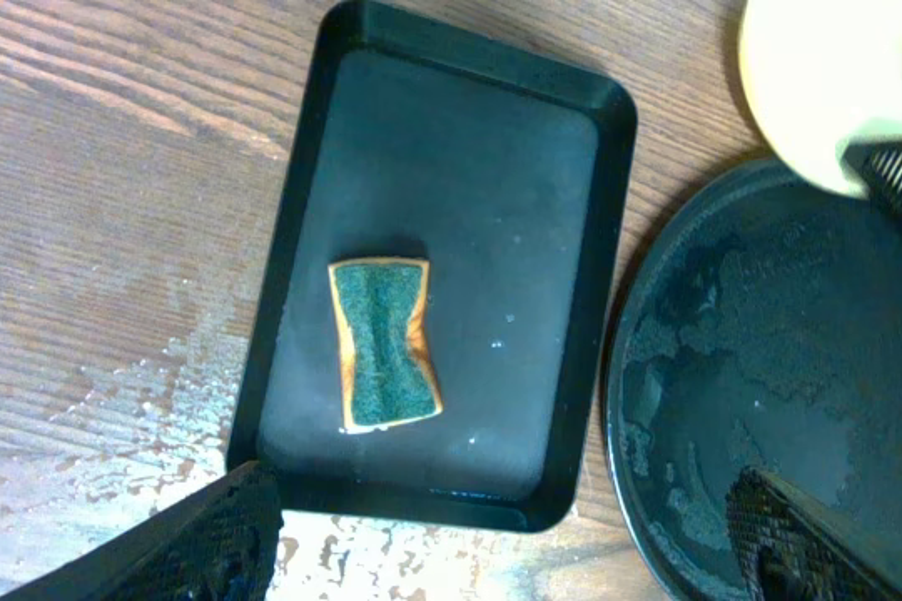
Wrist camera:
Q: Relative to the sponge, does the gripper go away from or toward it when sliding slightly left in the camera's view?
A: Toward
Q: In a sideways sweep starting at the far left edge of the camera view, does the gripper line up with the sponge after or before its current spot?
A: Before
